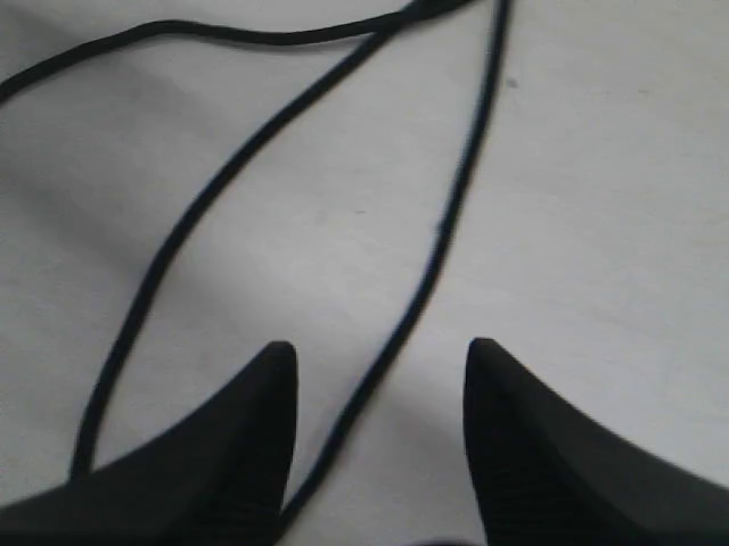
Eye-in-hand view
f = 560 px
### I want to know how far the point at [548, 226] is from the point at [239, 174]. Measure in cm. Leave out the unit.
14.6

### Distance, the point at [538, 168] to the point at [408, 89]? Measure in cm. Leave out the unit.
7.3

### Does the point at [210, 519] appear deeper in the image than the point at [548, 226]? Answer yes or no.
No

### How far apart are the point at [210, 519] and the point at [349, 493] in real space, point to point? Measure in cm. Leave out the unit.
18.8

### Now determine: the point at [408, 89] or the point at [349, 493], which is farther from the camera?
point at [408, 89]

